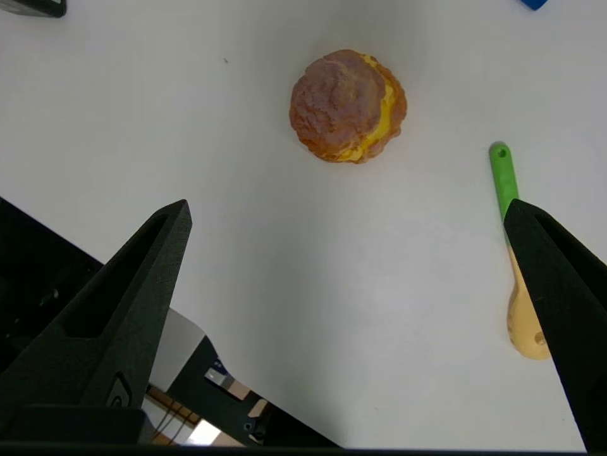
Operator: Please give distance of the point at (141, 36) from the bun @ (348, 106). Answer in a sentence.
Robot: I get 17.5 cm.
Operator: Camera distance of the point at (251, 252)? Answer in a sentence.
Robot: It's roughly 33.8 cm from the lens.
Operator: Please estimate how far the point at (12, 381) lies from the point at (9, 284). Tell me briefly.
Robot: Best guess: 38.9 cm.
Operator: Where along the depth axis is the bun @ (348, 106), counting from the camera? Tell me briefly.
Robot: Estimated at 25.1 cm.
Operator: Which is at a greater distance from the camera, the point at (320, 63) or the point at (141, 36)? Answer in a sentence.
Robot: The point at (141, 36) is farther.
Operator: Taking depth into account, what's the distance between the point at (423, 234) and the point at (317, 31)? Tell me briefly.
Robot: Best guess: 17.2 cm.
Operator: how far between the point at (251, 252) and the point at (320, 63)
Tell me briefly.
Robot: Around 15.7 cm, point to point.
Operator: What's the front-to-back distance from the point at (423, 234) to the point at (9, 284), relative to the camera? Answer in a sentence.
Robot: That's about 5.7 cm.
